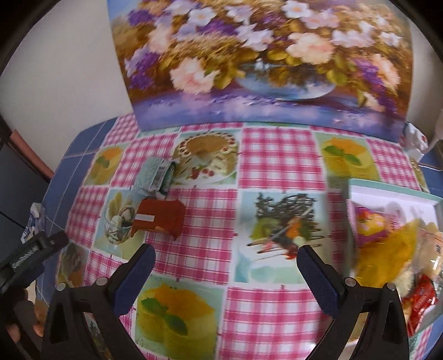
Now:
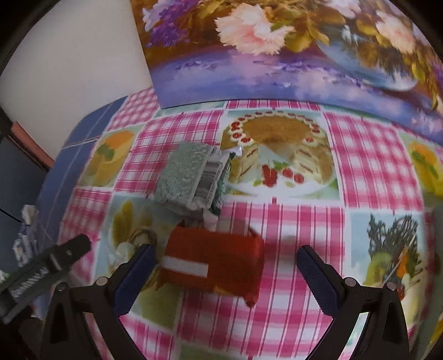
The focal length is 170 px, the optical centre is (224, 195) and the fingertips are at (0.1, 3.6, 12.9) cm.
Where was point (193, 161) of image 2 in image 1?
[153, 166]
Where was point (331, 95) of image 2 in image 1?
[250, 114]
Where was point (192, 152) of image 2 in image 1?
[153, 162]
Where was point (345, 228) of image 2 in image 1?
[236, 201]
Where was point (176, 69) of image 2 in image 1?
[148, 106]
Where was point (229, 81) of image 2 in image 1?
[181, 113]
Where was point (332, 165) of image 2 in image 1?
[236, 164]
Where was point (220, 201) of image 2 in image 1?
[166, 188]
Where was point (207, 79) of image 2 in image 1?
[168, 112]
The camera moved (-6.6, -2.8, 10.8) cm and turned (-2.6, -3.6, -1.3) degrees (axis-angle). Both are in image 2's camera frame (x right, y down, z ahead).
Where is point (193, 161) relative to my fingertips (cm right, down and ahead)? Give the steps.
Same point in image 1: (153, 166)
Lens distortion: too large to triangulate
Depth ≈ 13.2 cm
Right of the camera = (x - centre x) * depth / focal length = (193 - 224) * 13.2 / 170 = -2.4 cm
Down from the camera = (y - centre y) * depth / focal length = (161 - 195) * 13.2 / 170 = -2.6 cm
From the fingertips = (right, down, depth) - fingertips = (-2.4, -2.6, 13.2) - (0.1, 3.6, 12.9) = (-2.5, -6.2, 0.3) cm
Between the fingers? no
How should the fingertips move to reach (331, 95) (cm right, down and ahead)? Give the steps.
Same point in image 1: (250, 114)
Lens distortion: too large to triangulate
Depth ≈ 15.2 cm
Right of the camera ≈ 13.3 cm
Down from the camera ≈ -12.3 cm
From the fingertips = (right, down, depth) - fingertips = (13.3, -12.3, 15.2) - (0.1, 3.6, 12.9) = (13.2, -15.9, 2.3) cm
Between the fingers? no
